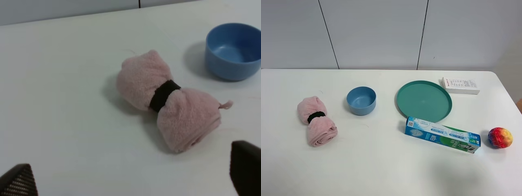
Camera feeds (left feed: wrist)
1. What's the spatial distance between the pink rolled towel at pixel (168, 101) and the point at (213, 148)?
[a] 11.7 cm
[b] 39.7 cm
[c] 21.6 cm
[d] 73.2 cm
a
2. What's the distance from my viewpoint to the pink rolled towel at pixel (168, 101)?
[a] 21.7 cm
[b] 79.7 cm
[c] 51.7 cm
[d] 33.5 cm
d
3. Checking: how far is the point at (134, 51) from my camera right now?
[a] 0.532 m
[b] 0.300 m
a
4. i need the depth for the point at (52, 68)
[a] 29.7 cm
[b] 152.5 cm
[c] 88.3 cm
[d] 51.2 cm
d
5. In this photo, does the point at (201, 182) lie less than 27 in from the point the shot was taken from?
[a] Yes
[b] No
a
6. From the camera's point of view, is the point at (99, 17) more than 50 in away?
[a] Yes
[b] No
b
